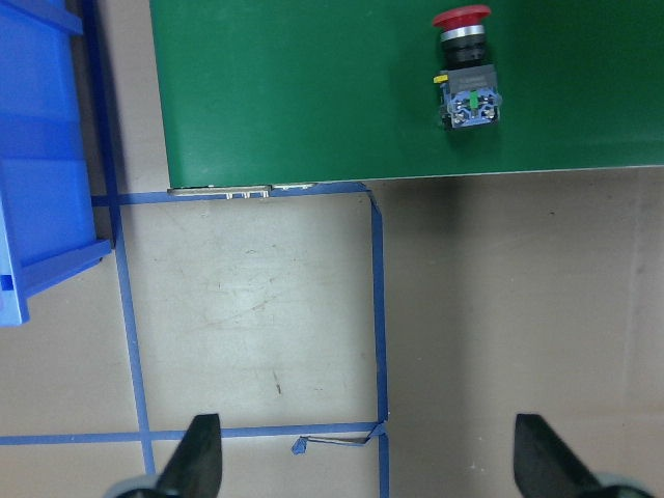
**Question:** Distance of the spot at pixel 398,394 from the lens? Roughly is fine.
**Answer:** 19 in.

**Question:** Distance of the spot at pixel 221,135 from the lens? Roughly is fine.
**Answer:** 14 in.

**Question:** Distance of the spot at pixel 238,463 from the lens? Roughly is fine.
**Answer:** 19 in.

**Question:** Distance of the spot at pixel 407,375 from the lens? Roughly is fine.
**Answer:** 19 in.

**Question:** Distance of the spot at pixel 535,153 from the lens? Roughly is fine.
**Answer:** 14 in.

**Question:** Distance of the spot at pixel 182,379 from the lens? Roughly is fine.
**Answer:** 19 in.

